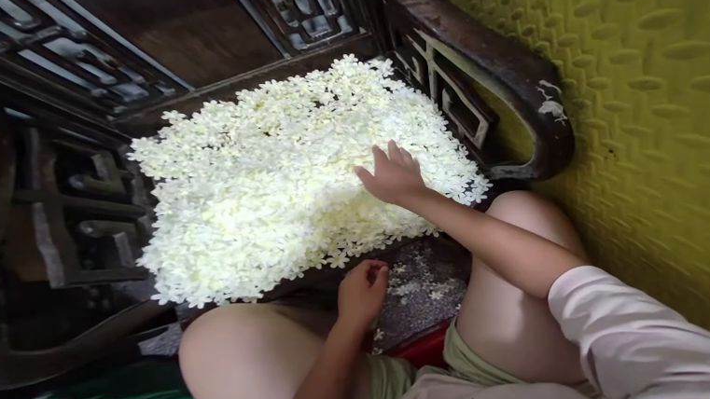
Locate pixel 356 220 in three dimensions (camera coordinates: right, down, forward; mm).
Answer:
(6, 41, 463)

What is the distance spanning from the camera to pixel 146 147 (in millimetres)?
656

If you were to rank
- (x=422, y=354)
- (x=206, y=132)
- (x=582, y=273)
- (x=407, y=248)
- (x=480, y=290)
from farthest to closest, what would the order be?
(x=407, y=248) → (x=206, y=132) → (x=422, y=354) → (x=480, y=290) → (x=582, y=273)

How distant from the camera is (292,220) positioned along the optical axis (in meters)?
0.42

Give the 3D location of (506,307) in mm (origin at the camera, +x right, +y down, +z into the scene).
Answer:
(179, 170, 326)

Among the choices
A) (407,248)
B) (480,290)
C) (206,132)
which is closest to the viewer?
(480,290)

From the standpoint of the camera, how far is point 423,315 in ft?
2.50

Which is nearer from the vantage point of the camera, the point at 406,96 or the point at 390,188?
the point at 390,188

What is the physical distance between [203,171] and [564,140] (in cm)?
58.8

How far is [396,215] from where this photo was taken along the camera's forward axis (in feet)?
1.50

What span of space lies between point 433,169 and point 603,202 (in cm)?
26.6

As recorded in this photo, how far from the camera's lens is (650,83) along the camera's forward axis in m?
0.15

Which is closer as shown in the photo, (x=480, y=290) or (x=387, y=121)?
(x=480, y=290)

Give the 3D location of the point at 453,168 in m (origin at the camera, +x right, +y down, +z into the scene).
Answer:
(0.169, -0.070, 0.479)

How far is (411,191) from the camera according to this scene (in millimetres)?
359

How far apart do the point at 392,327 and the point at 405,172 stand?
61.7 cm

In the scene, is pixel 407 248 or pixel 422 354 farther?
pixel 407 248

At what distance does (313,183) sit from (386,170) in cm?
10.2

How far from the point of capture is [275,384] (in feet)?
1.16

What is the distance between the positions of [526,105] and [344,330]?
38.9 centimetres

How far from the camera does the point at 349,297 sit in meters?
0.41

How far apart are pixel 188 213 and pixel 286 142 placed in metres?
0.20

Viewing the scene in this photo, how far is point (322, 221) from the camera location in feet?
1.46
